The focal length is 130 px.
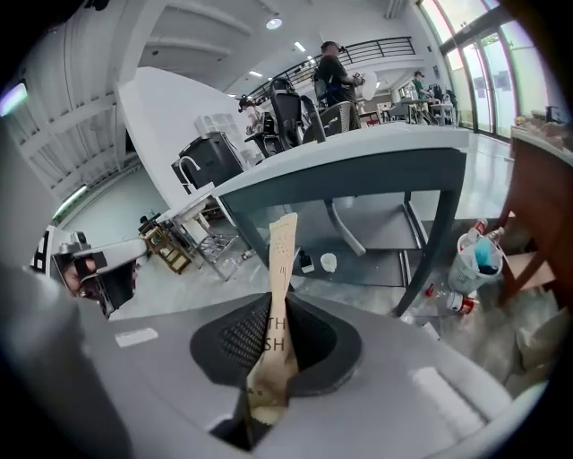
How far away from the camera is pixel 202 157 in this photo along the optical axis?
1348 mm

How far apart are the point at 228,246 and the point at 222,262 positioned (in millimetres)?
392

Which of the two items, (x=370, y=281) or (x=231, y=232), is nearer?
(x=370, y=281)

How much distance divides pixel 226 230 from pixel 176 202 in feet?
2.365

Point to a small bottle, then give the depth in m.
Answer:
[308,263], 0.711 m

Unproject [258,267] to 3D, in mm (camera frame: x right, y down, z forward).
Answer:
(-223, 373, 1180)

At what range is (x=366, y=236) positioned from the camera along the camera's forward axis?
18.59 inches

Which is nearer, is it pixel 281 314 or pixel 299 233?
pixel 281 314

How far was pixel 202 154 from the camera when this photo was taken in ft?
4.371

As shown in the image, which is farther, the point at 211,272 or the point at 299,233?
the point at 211,272

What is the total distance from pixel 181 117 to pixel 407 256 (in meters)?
3.781

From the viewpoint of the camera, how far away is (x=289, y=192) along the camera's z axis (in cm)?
32.7

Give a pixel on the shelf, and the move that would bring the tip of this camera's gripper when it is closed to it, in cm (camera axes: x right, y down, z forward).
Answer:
(377, 261), offset (49.8, 13.0, 50.6)

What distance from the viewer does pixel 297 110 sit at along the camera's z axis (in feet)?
3.801

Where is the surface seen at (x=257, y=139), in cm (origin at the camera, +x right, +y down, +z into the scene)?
(-24.6, -83.3, 116.3)

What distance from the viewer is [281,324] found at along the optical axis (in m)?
0.094

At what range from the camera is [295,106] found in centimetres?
111.1

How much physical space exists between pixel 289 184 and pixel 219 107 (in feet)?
12.988

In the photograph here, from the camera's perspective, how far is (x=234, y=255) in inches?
58.48

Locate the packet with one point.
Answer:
(283,247)

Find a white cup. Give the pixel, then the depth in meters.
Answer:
[329,263], 0.671 meters
